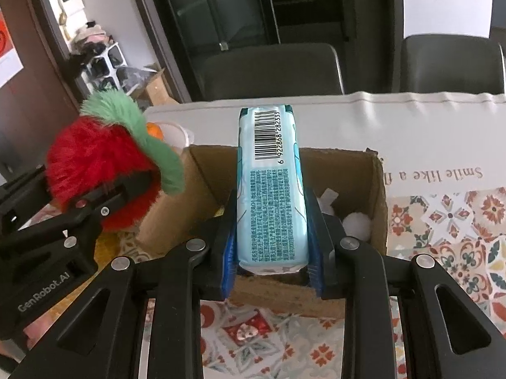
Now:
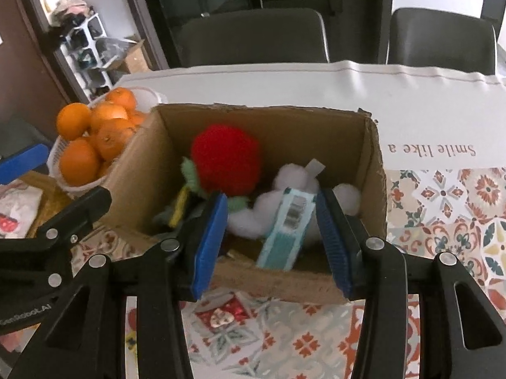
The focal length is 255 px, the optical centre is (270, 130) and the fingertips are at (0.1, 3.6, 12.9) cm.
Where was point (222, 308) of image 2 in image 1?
[247, 323]
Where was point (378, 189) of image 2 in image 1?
[382, 219]
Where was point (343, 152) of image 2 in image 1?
[355, 185]
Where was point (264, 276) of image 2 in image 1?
[284, 291]
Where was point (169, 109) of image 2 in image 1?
[199, 150]
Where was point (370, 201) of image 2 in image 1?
[377, 228]
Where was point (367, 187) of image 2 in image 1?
[375, 215]
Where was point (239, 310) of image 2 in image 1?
[262, 325]
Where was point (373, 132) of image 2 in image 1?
[379, 168]
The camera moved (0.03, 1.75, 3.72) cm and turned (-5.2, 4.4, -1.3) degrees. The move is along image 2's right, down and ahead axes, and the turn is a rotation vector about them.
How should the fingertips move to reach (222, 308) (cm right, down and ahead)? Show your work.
Match in image 1: (247, 323)
Lens distortion: too large to triangulate
Depth ≈ 22.2 cm
Right of the camera ≈ -5.2 cm
Down from the camera ≈ 19.3 cm
From the fingertips = (right, down, depth) - fingertips = (-5.2, 19.3, 22.2) - (0.1, 3.6, 12.9) = (-5.3, 15.7, 9.3) cm
Between the fingers? no
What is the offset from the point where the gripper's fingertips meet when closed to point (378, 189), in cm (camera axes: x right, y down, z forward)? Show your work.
Match in image 1: (382, 219)
Lens distortion: too large to triangulate
Depth ≈ 17.0 cm
Right of the camera ≈ 7.9 cm
Down from the camera ≈ 4.3 cm
From the fingertips = (right, down, depth) - fingertips = (7.9, 4.3, 17.0) - (0.1, 3.6, 12.9) = (7.8, 0.7, 4.1) cm
Between the fingers? no
